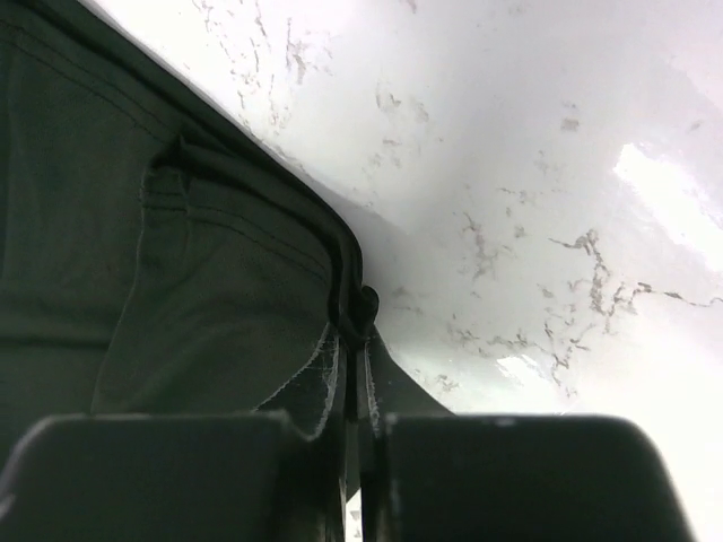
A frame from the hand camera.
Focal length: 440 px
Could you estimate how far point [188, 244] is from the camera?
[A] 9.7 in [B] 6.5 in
B
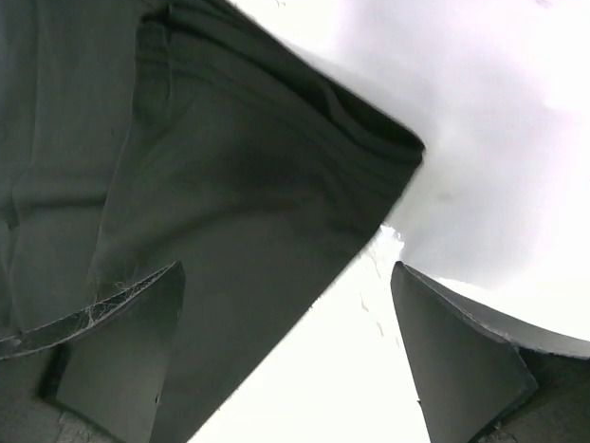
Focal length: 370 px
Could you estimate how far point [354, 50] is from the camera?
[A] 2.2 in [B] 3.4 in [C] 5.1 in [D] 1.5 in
C
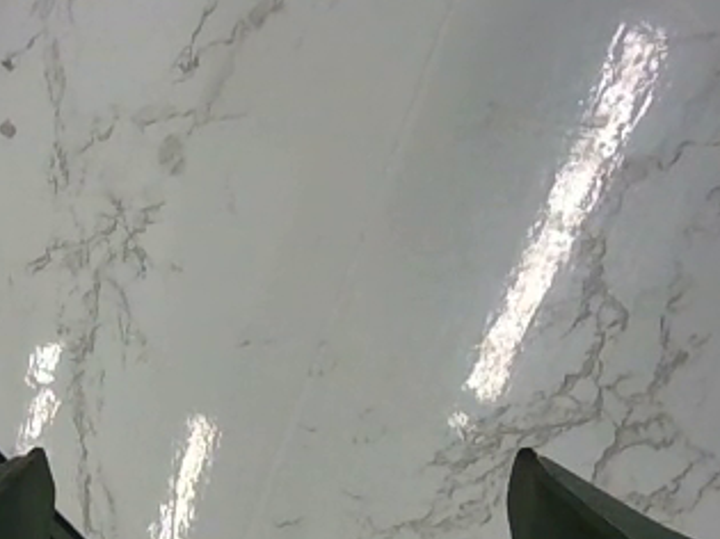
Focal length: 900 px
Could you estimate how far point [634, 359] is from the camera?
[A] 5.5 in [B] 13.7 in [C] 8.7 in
C
